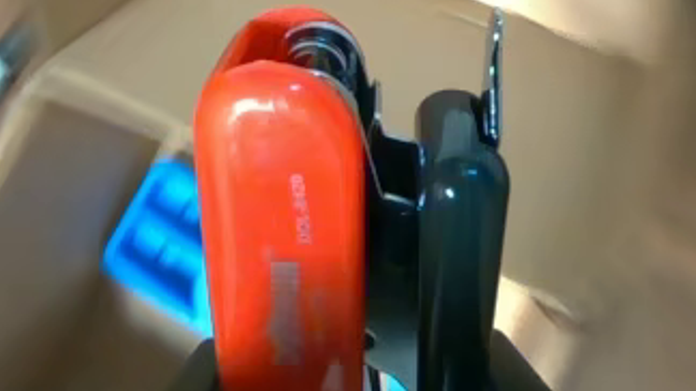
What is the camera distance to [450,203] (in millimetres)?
65

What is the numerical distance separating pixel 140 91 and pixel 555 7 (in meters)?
0.167

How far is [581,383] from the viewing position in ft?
0.959

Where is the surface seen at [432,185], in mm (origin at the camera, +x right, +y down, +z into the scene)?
(8, -1, 65)

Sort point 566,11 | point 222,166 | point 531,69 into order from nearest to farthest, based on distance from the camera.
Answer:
point 222,166
point 566,11
point 531,69

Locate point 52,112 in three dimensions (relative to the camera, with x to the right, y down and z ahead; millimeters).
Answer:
(-103, -29, 244)

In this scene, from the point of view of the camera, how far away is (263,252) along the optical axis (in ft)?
0.209

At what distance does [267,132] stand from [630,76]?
0.894 feet

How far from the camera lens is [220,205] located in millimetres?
62

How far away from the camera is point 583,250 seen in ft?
0.966

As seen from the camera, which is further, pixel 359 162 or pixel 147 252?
pixel 147 252

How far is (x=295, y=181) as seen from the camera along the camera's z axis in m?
0.061

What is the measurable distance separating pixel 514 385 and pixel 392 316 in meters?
0.016

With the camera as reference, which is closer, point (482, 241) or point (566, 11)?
point (482, 241)

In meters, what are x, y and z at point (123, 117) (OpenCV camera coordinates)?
(-0.074, -0.026, 0.232)

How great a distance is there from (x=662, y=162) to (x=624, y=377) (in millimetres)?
90

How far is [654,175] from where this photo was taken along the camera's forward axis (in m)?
0.291

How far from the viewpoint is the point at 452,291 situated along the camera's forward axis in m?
0.068

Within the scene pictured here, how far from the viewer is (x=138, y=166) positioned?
1.040 ft

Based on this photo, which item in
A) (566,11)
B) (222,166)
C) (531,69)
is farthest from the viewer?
(531,69)

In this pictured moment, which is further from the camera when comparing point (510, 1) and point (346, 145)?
point (510, 1)
